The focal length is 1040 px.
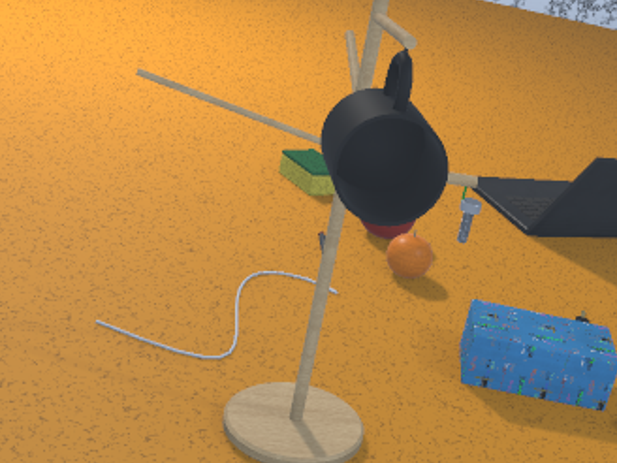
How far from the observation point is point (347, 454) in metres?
0.975

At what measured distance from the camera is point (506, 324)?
116.4cm

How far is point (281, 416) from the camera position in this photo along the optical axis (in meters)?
1.011

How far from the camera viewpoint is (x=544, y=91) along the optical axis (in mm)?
2537

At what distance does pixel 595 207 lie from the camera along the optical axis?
1.572 metres

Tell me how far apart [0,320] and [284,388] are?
11.63 inches

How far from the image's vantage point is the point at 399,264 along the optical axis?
4.456 ft

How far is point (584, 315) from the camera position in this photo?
4.501ft

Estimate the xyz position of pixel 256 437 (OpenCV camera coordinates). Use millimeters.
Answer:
(-47, 190, 973)

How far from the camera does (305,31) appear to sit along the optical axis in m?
2.581

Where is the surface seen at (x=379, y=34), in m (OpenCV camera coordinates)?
(0.058, -0.159, 0.860)

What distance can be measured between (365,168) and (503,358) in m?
0.412
